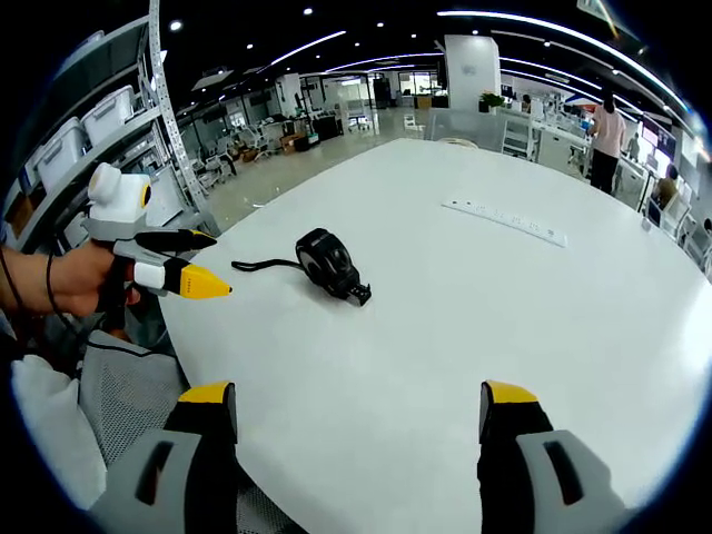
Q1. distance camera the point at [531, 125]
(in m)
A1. 1.813 m

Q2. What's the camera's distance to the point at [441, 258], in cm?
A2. 36.8 cm

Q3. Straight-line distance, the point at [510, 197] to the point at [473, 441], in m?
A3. 0.562 m

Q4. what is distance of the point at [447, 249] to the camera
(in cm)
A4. 38.2 cm

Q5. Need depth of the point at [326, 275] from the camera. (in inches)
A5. 12.3 in

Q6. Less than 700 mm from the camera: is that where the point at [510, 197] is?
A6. yes

